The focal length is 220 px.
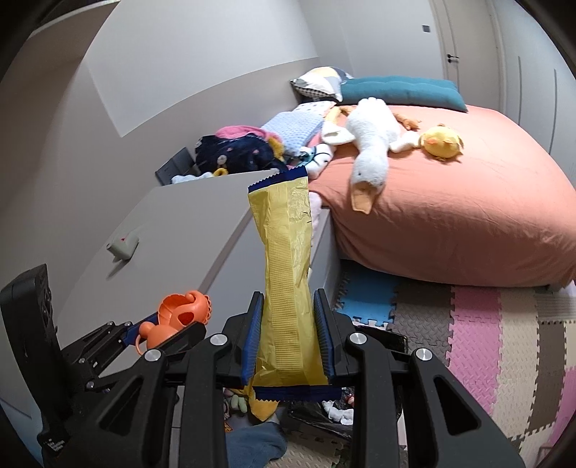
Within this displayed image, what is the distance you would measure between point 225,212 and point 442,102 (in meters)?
1.852

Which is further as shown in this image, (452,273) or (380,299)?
(380,299)

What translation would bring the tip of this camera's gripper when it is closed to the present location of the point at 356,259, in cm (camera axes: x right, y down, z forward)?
(29.2, 3.7, 80.2)

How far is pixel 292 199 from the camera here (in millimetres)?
142

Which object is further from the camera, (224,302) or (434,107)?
(434,107)

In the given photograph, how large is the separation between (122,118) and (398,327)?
1.309 m

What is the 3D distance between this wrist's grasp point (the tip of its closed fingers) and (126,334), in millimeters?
150

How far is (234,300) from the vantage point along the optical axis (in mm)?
348

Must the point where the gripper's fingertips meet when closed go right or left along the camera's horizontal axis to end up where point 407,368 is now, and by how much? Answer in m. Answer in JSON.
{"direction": "right", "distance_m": 0.041}

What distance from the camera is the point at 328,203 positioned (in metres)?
0.797

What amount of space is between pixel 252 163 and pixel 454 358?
41.87 inches

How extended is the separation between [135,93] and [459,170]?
127.1cm

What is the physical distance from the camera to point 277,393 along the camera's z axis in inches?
3.60

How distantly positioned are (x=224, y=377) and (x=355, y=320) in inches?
38.06

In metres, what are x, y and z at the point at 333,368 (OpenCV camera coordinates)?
(0.015, 0.042, 0.064)

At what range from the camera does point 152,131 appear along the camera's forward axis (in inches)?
23.30

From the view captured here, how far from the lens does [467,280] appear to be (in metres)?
0.747

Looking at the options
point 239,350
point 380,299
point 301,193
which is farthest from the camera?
point 380,299

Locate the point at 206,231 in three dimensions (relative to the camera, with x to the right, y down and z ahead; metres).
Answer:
(-0.138, -0.019, 0.354)

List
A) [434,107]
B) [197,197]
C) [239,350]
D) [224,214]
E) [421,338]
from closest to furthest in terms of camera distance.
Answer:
[239,350]
[224,214]
[197,197]
[421,338]
[434,107]

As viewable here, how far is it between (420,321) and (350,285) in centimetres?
38.9

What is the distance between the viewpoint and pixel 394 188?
72.1 centimetres

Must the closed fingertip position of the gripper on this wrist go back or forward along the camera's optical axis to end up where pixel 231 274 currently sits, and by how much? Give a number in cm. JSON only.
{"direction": "forward", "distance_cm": 20.7}

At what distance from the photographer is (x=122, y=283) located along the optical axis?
0.331 metres

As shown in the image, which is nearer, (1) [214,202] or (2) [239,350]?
(2) [239,350]

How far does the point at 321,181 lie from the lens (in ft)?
2.761

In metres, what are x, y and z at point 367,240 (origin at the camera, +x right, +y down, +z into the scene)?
(0.307, -0.009, 0.830)
